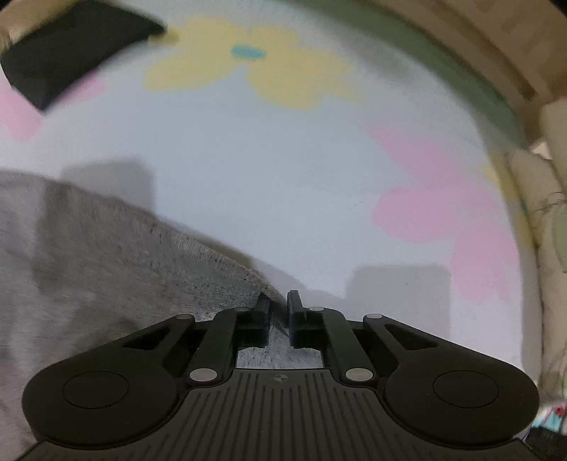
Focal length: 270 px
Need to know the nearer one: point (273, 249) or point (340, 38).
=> point (273, 249)
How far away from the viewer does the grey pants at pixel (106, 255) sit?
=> roughly 161 mm
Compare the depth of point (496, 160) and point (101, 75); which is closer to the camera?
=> point (101, 75)
